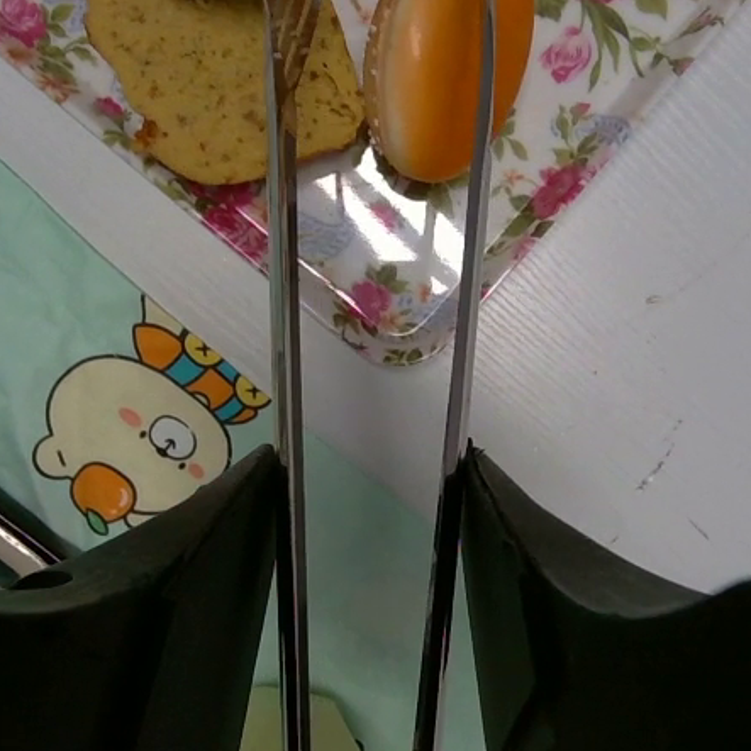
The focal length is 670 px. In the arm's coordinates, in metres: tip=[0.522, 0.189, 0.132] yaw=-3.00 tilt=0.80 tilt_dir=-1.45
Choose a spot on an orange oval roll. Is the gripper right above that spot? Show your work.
Orange oval roll: pixel (424, 72)
Going straight down, the gripper lands at: (376, 404)
Offset right in the image ≈ 0.014 m
Offset up in the image ≈ 0.108 m
Image right, in the arm's axes = (cos(yaw), sin(yaw)) = (cos(-3.00), sin(-3.00)) = (-0.990, -0.141)
Image up, in the arm's axes = (-sin(yaw), cos(yaw)) = (0.141, -0.990)
Move = offset right × image right + offset up × image up = 0.014 × (-0.990, -0.141) + 0.108 × (0.141, -0.990) = (0.001, -0.109) m
Goal = tip + move = (0.522, 0.189) + (0.001, -0.109) = (0.523, 0.080) m
Length of the move = √(0.001² + (-0.109)²) = 0.109 m
Lined up (within 0.02 m)? 0.109 ≥ 0.02, so no
